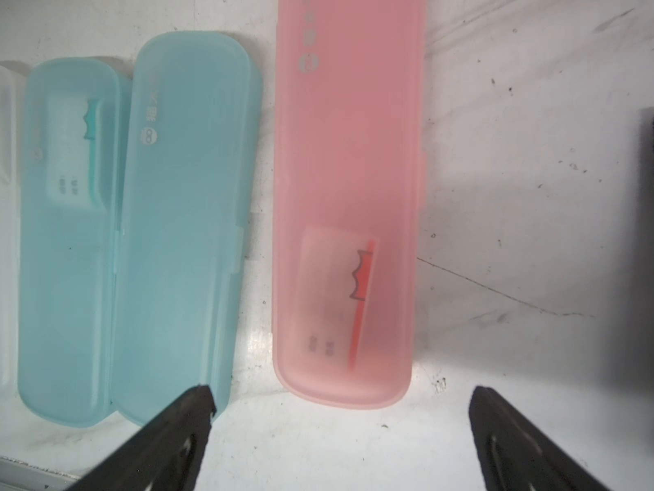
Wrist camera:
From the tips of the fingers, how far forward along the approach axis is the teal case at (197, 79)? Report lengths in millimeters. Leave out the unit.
115
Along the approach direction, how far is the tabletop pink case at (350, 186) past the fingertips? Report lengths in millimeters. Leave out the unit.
72
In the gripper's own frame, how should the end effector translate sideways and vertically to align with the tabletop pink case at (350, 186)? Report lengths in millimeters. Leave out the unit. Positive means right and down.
(2, -51)
